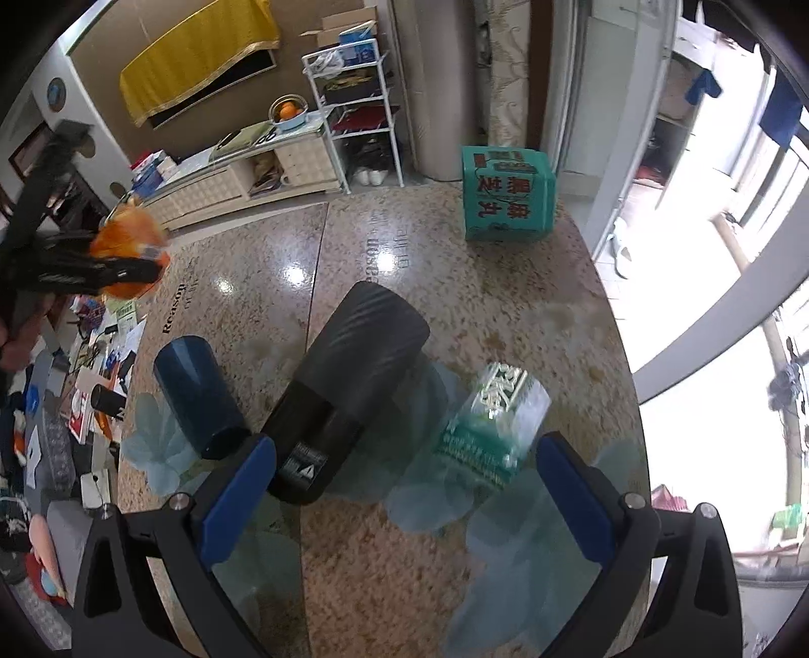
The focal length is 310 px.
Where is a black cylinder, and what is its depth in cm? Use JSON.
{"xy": [355, 364], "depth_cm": 21.8}
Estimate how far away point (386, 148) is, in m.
1.398
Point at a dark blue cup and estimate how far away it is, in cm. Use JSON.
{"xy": [189, 378], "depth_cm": 24.4}
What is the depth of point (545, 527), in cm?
21.1
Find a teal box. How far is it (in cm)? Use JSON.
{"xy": [509, 186], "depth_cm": 25.6}
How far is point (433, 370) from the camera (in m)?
0.285
